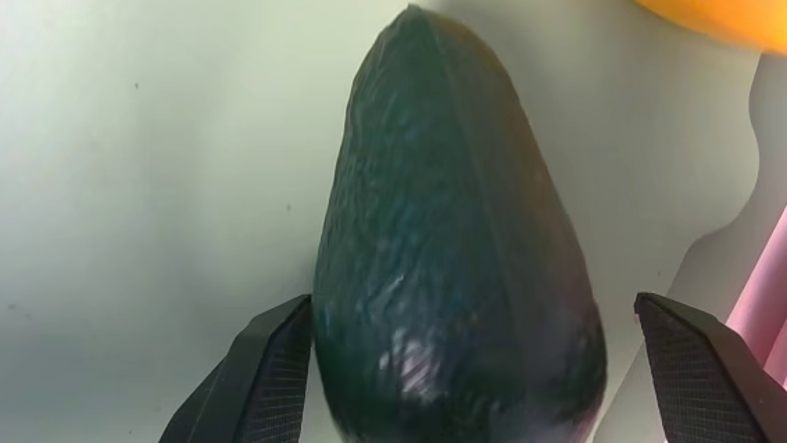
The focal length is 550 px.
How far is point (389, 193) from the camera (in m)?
0.092
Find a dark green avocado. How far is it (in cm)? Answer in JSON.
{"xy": [460, 335], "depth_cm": 8.7}
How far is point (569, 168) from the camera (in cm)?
14.5
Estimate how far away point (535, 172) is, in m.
0.098
